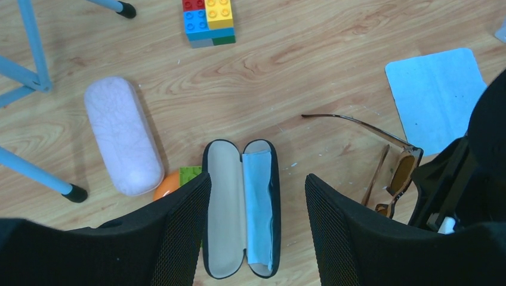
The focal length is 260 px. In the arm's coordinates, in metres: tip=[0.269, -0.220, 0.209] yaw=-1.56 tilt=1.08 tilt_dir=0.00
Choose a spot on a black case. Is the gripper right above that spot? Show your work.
Black case: at (222, 159)
Going straight down, the gripper lands at: (256, 189)
Offset right in the picture ≈ -0.044 m
Offset up in the picture ≈ 0.036 m
Picture right, in the arm's axes = (cos(yaw), sin(yaw)) = (cos(-1.56), sin(-1.56)) = (0.011, -1.000)
Picture up, in the arm's axes = (-sin(yaw), cos(yaw)) = (1.000, 0.011)
Move = offset right × picture right + offset up × picture up = -0.044 × (0.011, -1.000) + 0.036 × (1.000, 0.011) = (0.036, 0.044) m
New position = tip + move = (0.269, -0.220) + (0.036, 0.044) = (0.305, -0.176) m
Length of the move = √(0.036² + 0.044²) = 0.057 m
Lined up (within 0.02 m)? 0.057 ≥ 0.02, so no
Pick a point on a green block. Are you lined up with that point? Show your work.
Green block: at (227, 40)
Going straight down, the gripper lands at: (256, 189)
Offset right in the picture ≈ -0.045 m
Offset up in the picture ≈ 0.208 m
Picture right, in the arm's axes = (cos(yaw), sin(yaw)) = (cos(-1.56), sin(-1.56)) = (0.011, -1.000)
Picture up, in the arm's axes = (-sin(yaw), cos(yaw)) = (1.000, 0.011)
Move = offset right × picture right + offset up × picture up = -0.045 × (0.011, -1.000) + 0.208 × (1.000, 0.011) = (0.208, 0.047) m
New position = tip + move = (0.269, -0.220) + (0.208, 0.047) = (0.477, -0.173) m
Length of the move = √(0.208² + 0.047²) = 0.213 m
Lined up (within 0.02 m)? 0.213 ≥ 0.02, so no
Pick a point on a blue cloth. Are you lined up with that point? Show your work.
Blue cloth: at (438, 86)
Going straight down, the gripper lands at: (256, 189)
Offset right in the picture ≈ 0.258 m
Offset up in the picture ≈ 0.150 m
Picture right, in the arm's axes = (cos(yaw), sin(yaw)) = (cos(-1.56), sin(-1.56)) = (0.011, -1.000)
Picture up, in the arm's axes = (-sin(yaw), cos(yaw)) = (1.000, 0.011)
Move = offset right × picture right + offset up × picture up = 0.258 × (0.011, -1.000) + 0.150 × (1.000, 0.011) = (0.153, -0.256) m
New position = tip + move = (0.269, -0.220) + (0.153, -0.256) = (0.422, -0.476) m
Length of the move = √(0.153² + (-0.256)²) = 0.298 m
Lined up (within 0.02 m)? 0.298 ≥ 0.02, so no
